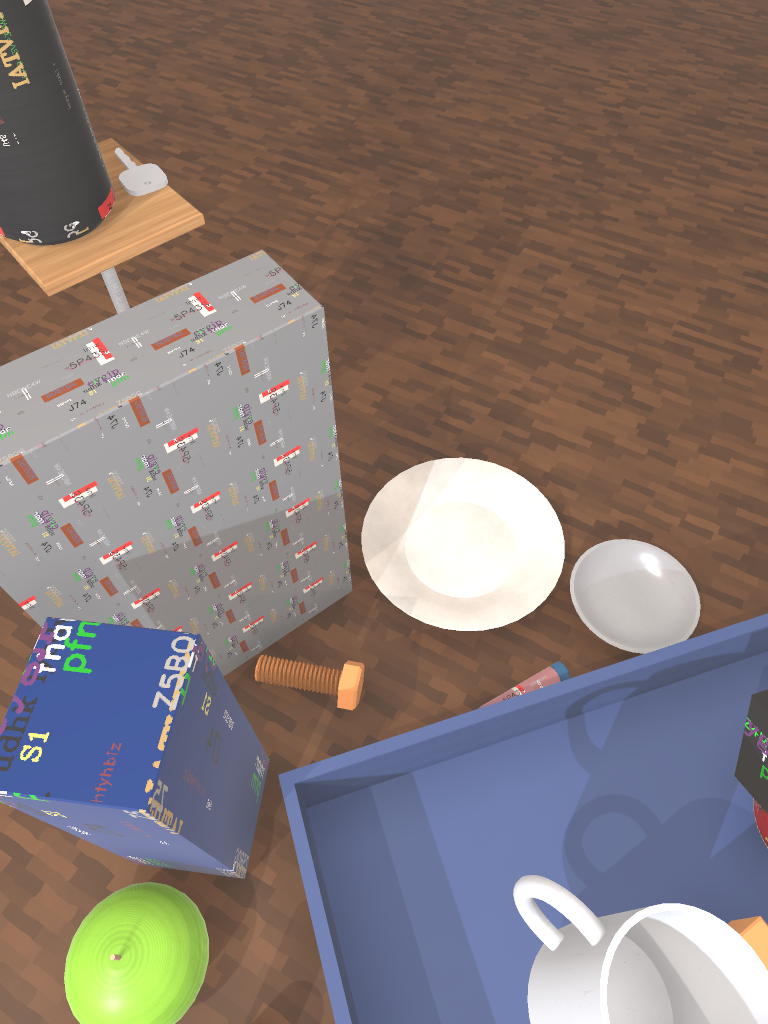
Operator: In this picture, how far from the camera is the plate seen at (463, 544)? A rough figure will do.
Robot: approximately 59 centimeters
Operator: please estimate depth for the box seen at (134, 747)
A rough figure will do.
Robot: approximately 29 centimeters
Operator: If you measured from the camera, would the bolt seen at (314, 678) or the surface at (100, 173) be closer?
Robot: the surface at (100, 173)
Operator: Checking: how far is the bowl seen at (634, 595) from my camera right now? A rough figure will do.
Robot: approximately 56 centimeters
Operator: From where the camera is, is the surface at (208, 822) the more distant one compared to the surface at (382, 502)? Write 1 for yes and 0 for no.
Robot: 0
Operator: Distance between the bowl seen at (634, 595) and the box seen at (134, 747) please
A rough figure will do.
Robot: approximately 41 centimeters
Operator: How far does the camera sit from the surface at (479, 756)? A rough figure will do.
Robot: approximately 49 centimeters
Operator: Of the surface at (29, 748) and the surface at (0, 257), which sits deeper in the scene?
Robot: the surface at (0, 257)
